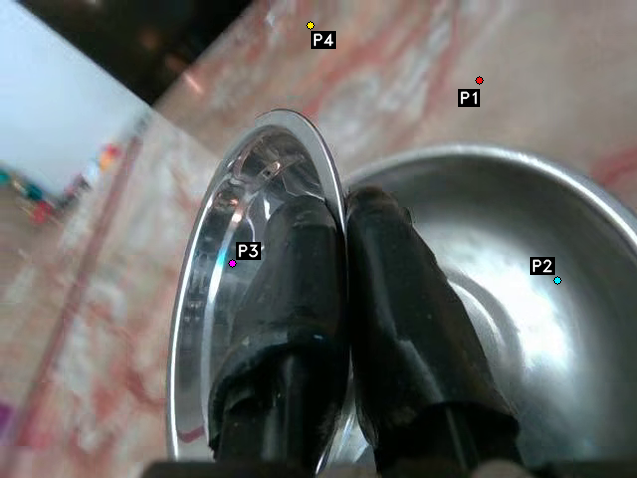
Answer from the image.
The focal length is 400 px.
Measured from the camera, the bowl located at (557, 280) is 13.6 cm away.
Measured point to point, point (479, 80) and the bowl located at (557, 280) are 14.6 cm apart.
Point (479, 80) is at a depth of 23.4 cm.
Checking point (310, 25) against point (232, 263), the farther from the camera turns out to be point (310, 25).
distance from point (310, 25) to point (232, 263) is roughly 39.6 cm
